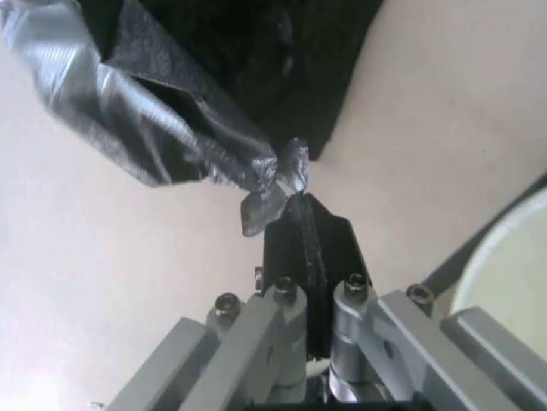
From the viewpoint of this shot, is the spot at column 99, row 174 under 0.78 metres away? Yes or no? Yes
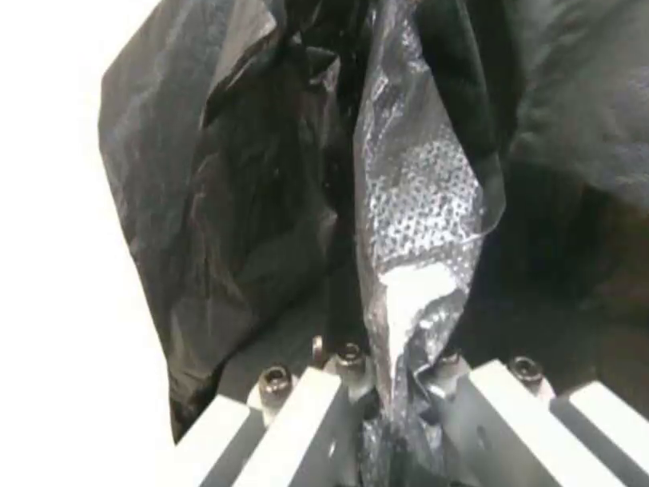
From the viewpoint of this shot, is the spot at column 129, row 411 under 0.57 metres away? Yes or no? Yes
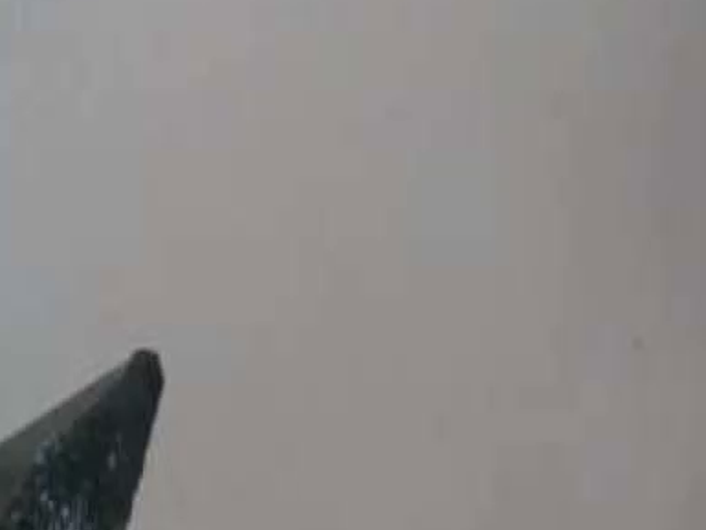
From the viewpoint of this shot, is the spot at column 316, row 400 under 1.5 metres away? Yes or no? Yes
